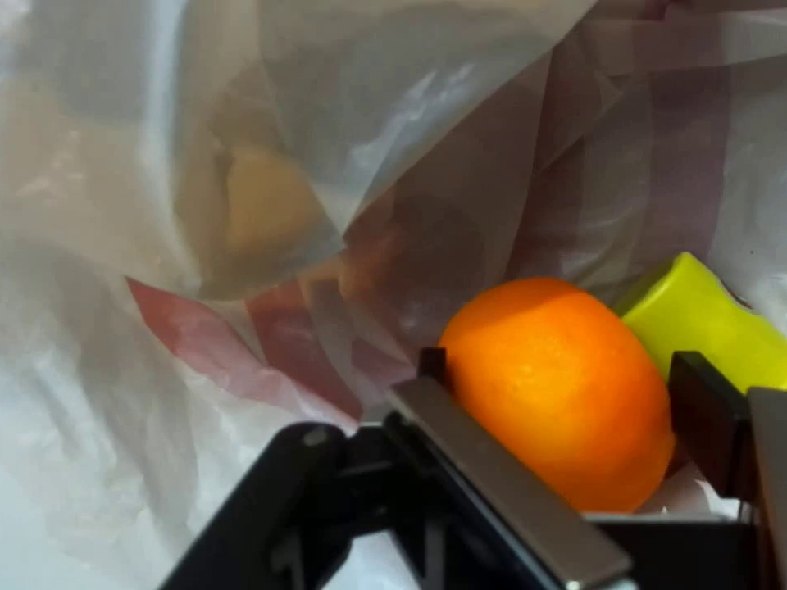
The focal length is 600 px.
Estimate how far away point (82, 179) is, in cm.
14.0
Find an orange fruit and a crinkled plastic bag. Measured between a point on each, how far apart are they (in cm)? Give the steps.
Orange fruit: at (556, 382), depth: about 14.4 cm
Crinkled plastic bag: at (319, 161), depth: about 14.8 cm
Offset in the image plane: about 7.9 cm
Depth offset = 14.8 - 14.4 = 0.4 cm
Straight-line distance = sqrt(offset in the image plane^2 + depth offset^2) = sqrt(7.9^2 + 0.4^2) = 7.9 cm
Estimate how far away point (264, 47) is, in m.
0.128
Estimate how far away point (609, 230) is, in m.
0.203
